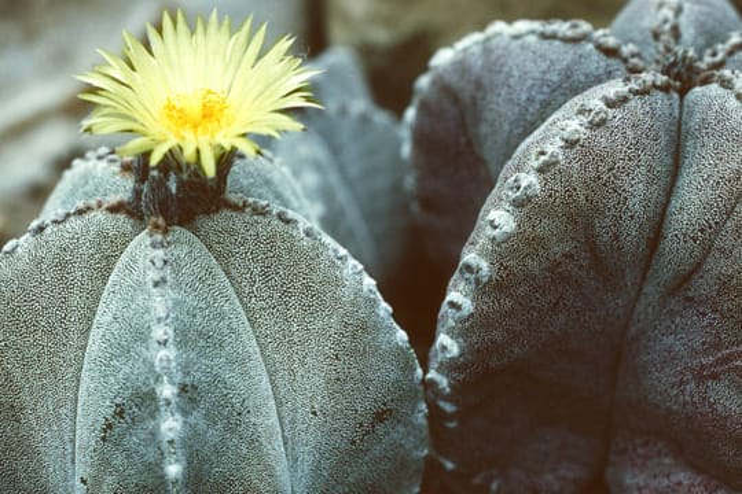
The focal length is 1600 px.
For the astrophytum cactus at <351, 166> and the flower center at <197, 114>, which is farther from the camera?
astrophytum cactus

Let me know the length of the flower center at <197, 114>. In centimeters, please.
1.4

